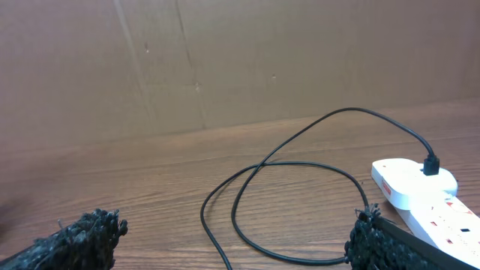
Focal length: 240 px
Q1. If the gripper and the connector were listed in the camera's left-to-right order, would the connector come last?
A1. yes

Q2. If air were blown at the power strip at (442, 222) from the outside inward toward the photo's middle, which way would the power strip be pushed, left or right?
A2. left

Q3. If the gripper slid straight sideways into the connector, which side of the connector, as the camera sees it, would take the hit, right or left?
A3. left

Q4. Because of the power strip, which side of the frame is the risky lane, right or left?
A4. right

